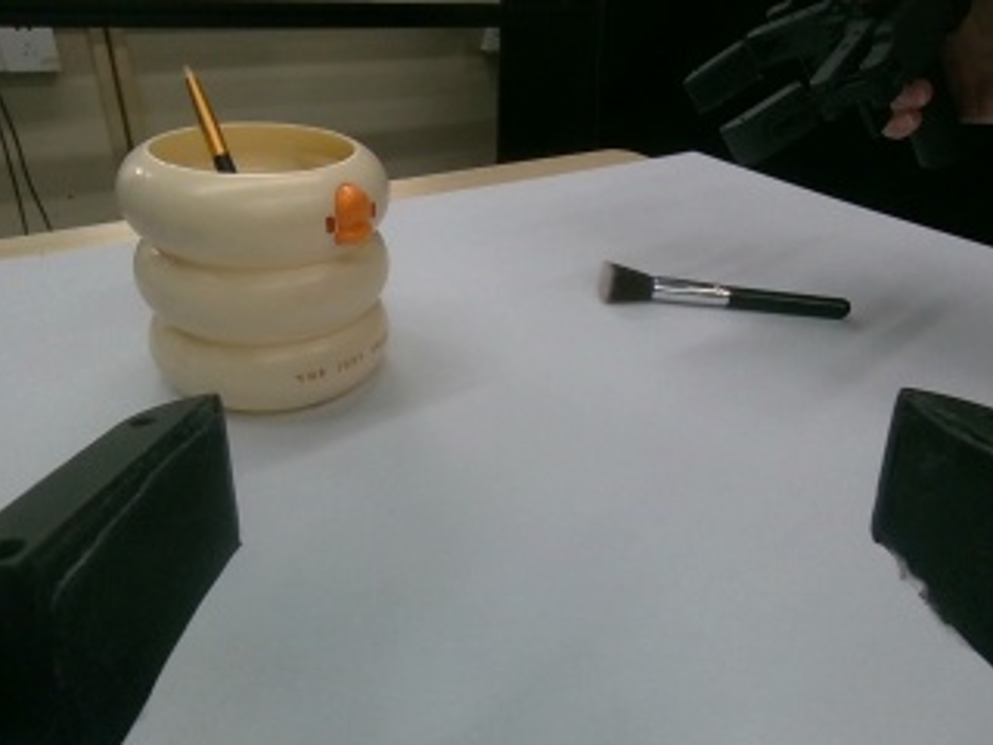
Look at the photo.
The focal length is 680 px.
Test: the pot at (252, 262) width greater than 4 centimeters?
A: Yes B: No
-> A
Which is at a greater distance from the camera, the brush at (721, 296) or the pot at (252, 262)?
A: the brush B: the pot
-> A
